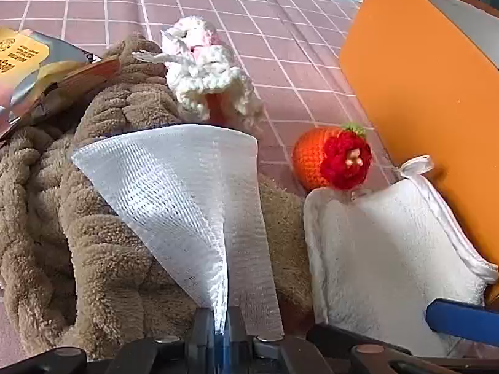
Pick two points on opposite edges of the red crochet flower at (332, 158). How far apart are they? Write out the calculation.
Real span ≈ 5.0 cm
Edges: (292, 160), (372, 157)
Span in the image = √((372 - 292)² + (160 - 157)²) = 80 px
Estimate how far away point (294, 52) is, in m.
0.426
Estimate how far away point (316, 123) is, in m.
0.349
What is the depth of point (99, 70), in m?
0.235
